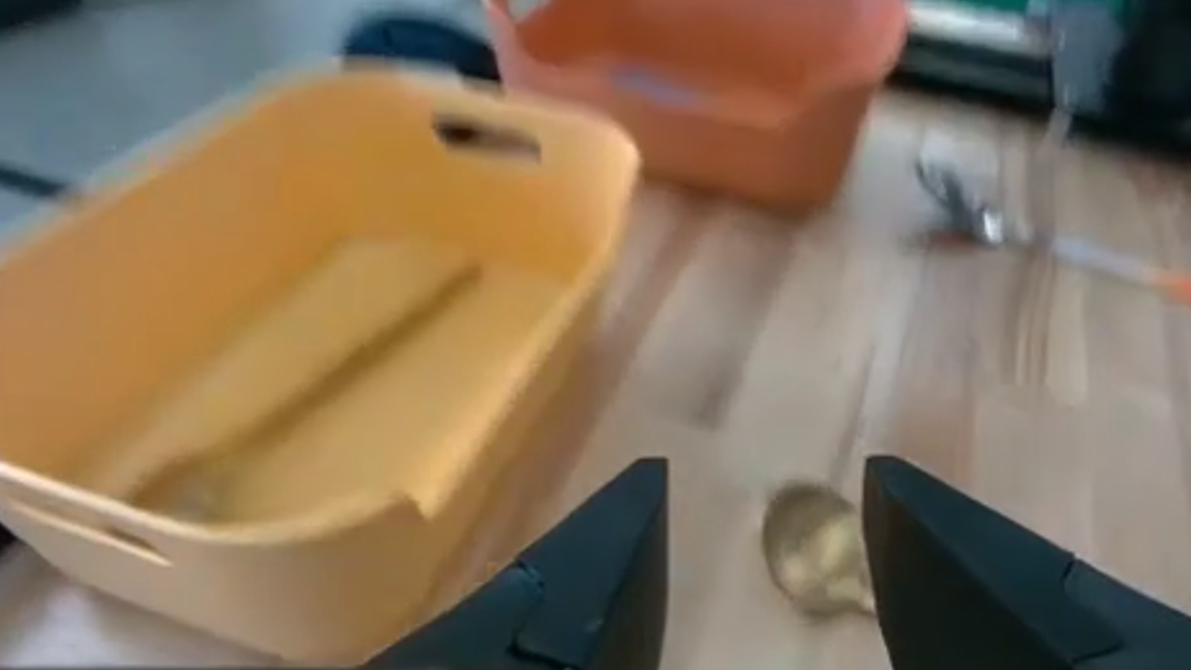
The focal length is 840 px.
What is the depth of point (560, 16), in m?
0.48
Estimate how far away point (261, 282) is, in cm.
32.2
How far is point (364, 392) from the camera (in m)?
0.30
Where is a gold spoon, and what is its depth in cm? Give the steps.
Location: (810, 524)
Endpoints: (801, 483), (827, 617)
Size in the image = sqrt((827 - 801)^2 + (617 - 483)^2) = 136 px
Actual size: about 4.2 cm
Depth = focal length * actual size / size in the image = 840 * 4.2 / 136 = 25.9 cm
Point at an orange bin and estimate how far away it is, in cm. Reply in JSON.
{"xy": [730, 47], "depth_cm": 50.3}
